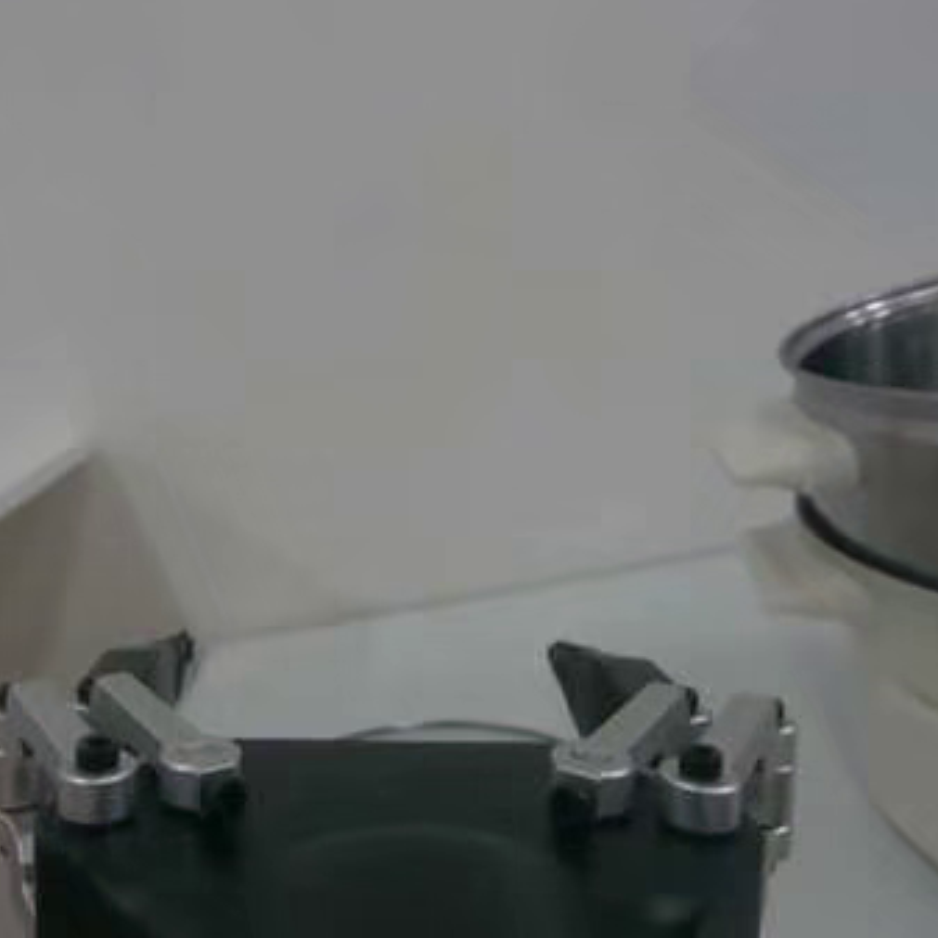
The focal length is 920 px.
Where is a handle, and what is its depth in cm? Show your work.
Position in the image: (775, 449)
Edge pixels: (713, 446), (850, 446)
Apparent size = 850 - 713 = 137 px
Actual size ~ 5.4 cm
Depth = focal length * actual size / apparent size = 920 * 5.4 / 137 = 36.3 cm
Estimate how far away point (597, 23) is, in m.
0.663
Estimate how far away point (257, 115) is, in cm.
71.7
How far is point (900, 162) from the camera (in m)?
0.647
